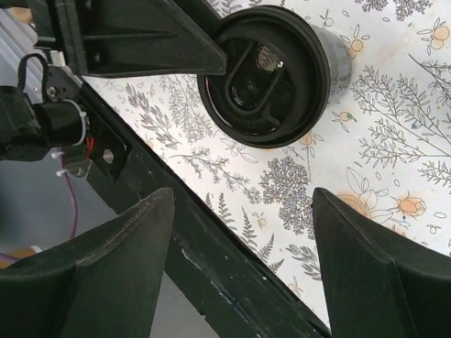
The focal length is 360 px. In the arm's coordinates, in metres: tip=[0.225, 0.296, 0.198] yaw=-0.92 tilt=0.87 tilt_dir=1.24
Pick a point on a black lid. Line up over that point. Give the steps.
Black lid: at (268, 101)
Spot straight below the gripper: (367, 140)
Gap right in the picture ≈ -0.036 m
Gap up in the picture ≈ 0.035 m
Picture right, in the arm's axes = (cos(yaw), sin(yaw)) = (cos(-0.92), sin(-0.92)) = (0.606, -0.796)
Picture up, in the arm's axes = (-sin(yaw), cos(yaw)) = (0.796, 0.606)
Move = gap right · picture right + gap up · picture up = -0.036 · (0.606, -0.796) + 0.035 · (0.796, 0.606) = (0.006, 0.050) m
New position = tip + move = (0.225, 0.296) + (0.006, 0.050) = (0.231, 0.346) m
Length of the move = √(0.006² + 0.050²) = 0.050 m
Lined up already (within 0.02 m)? 0.050 ≥ 0.02, so no
